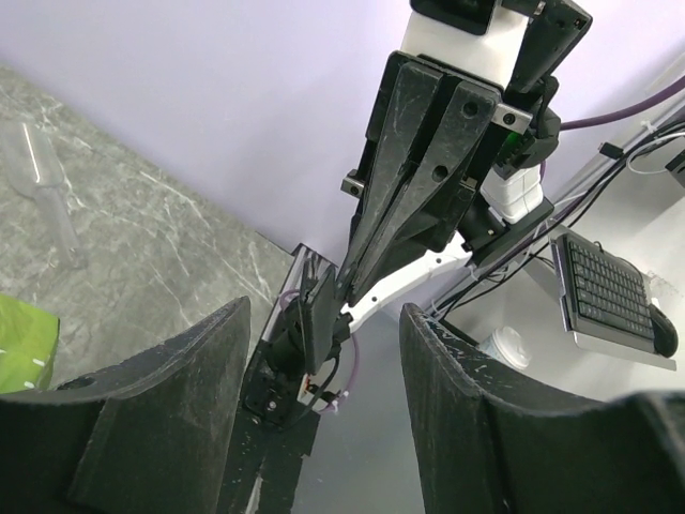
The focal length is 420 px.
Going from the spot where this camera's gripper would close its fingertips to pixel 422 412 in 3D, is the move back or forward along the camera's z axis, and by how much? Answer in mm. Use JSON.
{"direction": "back", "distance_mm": 42}

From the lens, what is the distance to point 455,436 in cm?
7.7

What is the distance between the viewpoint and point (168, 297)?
586 mm

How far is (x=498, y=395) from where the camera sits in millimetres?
70

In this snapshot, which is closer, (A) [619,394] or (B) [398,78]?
(B) [398,78]

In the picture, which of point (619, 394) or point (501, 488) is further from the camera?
point (619, 394)

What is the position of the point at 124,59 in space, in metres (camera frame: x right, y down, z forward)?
(-0.363, -0.336, 0.695)

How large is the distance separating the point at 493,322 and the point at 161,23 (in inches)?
35.04

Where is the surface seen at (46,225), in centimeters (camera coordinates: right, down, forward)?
(-38.8, -4.5, 54.6)

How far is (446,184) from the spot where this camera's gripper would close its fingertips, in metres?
0.117

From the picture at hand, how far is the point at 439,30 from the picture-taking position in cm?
20.7

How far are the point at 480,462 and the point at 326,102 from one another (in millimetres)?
689

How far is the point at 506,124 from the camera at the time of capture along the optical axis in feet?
0.701

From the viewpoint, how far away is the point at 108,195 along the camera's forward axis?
2.110 ft

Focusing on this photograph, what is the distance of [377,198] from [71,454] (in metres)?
0.176

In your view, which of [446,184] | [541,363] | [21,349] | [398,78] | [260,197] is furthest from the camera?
[541,363]

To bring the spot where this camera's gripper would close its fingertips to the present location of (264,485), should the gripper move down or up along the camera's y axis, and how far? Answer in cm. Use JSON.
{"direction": "down", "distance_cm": 24.8}

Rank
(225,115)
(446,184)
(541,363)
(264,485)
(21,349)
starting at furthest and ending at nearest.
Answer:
(541,363) > (225,115) > (264,485) > (21,349) > (446,184)

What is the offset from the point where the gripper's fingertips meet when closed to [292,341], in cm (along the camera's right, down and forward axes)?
(-5.9, 9.2, 41.8)

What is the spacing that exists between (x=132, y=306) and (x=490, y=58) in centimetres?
51.0

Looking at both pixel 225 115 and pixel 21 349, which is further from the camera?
pixel 225 115

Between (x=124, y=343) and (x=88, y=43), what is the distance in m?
0.522

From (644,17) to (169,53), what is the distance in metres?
0.699

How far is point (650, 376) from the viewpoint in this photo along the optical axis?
1003 millimetres

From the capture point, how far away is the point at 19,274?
48.4 centimetres

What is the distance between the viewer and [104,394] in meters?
0.067

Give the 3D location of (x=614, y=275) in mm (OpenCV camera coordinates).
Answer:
(456, 27, 692)
